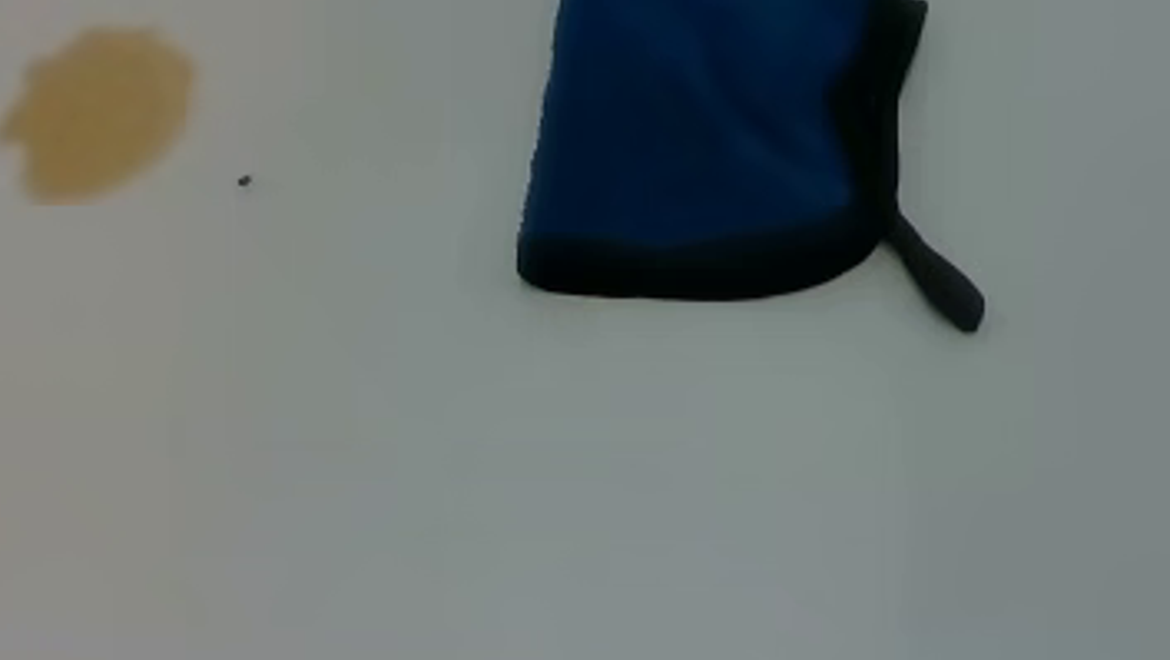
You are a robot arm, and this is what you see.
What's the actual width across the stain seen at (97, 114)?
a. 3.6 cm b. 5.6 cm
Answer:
b
